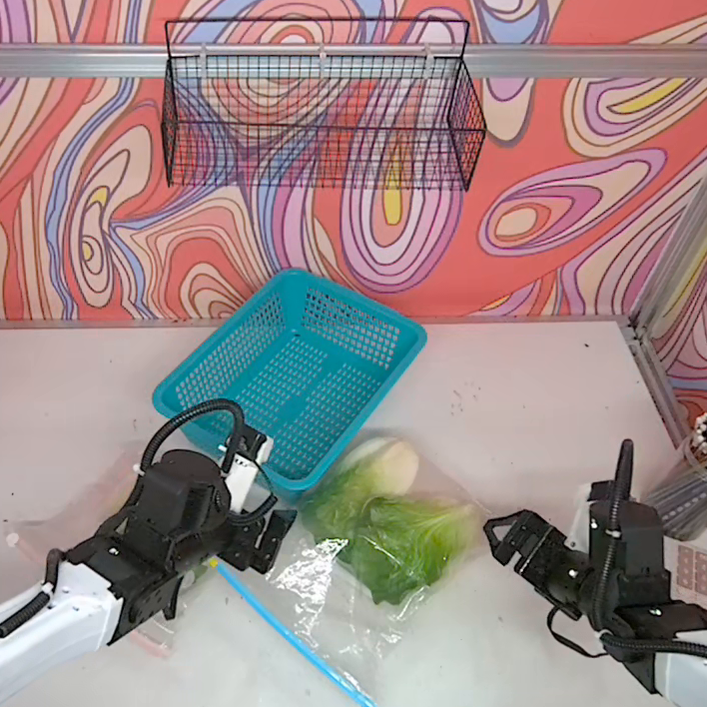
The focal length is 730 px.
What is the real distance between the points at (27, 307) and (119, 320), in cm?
15.4
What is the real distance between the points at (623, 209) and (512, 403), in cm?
33.5
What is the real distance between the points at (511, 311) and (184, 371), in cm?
59.5
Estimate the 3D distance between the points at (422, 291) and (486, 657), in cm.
59.4
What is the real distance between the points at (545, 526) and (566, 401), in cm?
39.0
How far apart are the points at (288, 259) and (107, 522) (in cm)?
63.4
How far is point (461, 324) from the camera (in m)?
1.232
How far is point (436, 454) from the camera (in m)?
1.064
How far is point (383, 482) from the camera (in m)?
0.938
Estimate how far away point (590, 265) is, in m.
1.181
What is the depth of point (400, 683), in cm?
85.3
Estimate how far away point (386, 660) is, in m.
0.857
